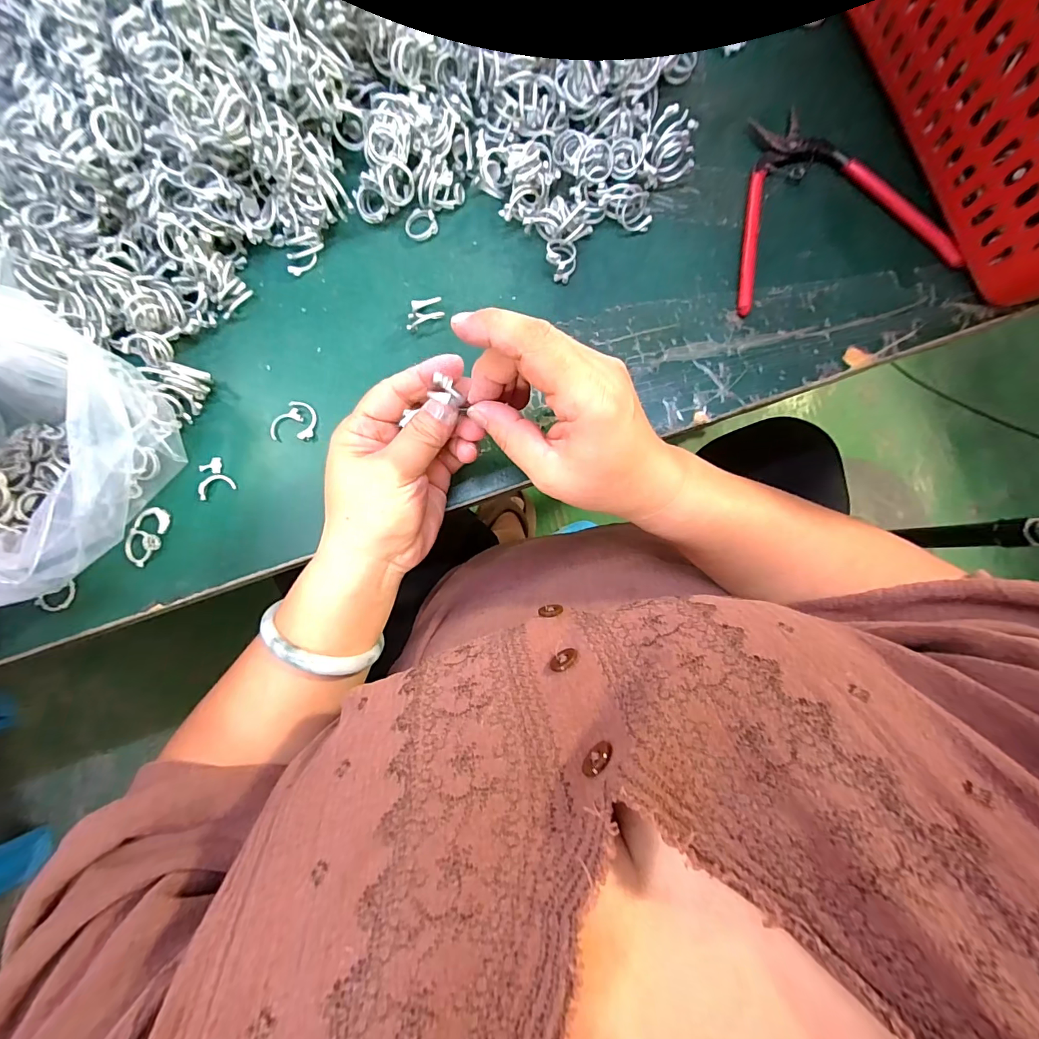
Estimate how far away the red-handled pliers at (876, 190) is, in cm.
30.1
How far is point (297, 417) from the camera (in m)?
0.296
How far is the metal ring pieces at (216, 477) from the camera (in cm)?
29.5
